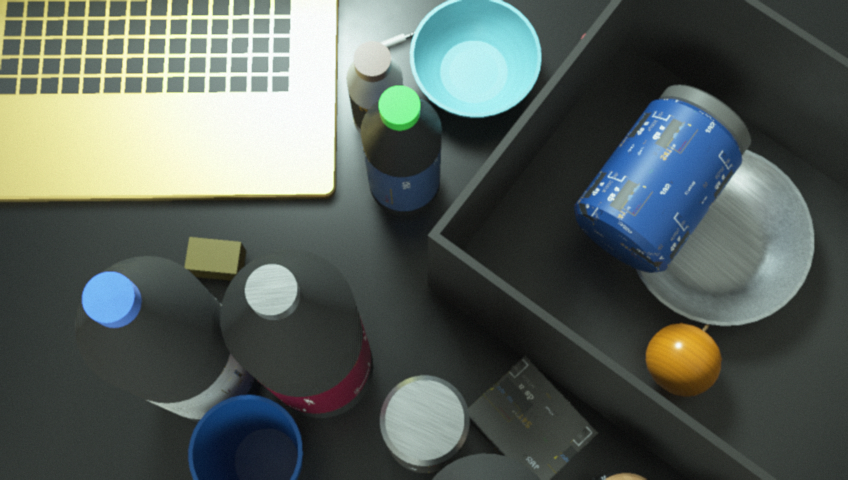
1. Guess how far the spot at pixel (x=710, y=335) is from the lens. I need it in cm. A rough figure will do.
93 cm
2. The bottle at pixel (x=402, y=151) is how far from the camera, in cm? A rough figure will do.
82 cm
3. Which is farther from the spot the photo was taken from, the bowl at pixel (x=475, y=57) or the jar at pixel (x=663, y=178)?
the bowl
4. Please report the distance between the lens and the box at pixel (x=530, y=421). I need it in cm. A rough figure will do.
88 cm
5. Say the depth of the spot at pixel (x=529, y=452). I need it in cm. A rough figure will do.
87 cm
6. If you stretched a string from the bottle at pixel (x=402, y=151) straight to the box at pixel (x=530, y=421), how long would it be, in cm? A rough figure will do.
25 cm
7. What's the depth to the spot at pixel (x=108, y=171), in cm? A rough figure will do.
96 cm
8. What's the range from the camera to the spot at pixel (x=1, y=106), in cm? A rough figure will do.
97 cm
